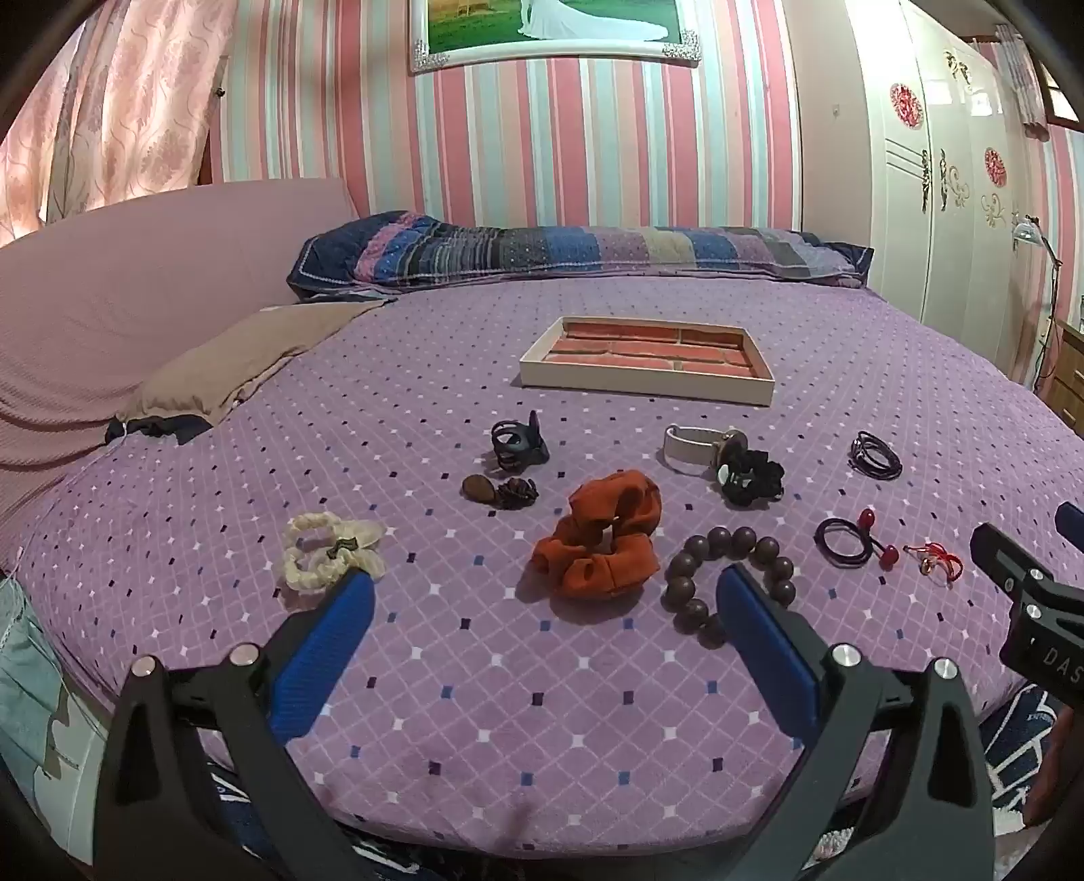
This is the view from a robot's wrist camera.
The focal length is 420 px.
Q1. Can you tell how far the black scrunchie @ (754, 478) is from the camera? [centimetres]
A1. About 33.1 cm.

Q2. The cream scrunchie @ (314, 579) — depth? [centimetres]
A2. It's about 25.1 cm away.

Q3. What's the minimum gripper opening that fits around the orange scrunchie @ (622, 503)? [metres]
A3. roughly 0.094 m

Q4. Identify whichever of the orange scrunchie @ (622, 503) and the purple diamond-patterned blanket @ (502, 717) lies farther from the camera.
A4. Probably the orange scrunchie.

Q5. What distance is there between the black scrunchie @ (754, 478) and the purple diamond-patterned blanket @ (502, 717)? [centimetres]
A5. 27.5 cm

